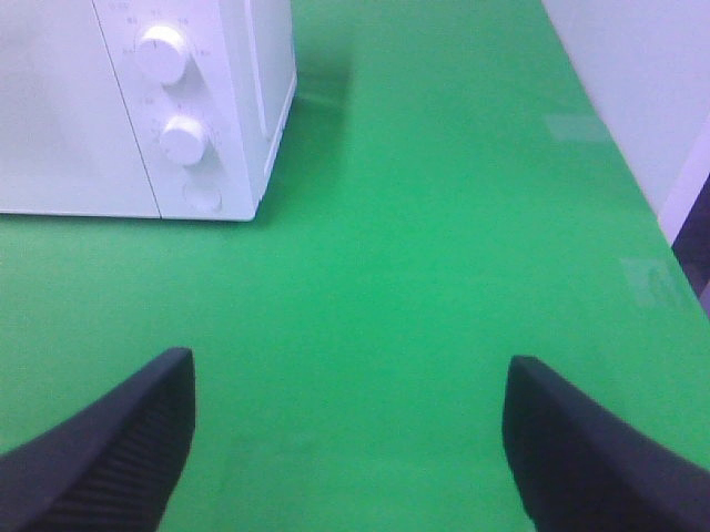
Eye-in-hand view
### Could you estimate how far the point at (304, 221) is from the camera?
55.8 cm

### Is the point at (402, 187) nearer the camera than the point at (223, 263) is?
no

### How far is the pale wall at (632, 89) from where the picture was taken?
62.6 cm

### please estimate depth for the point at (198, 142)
45.9 cm

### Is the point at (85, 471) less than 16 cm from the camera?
yes

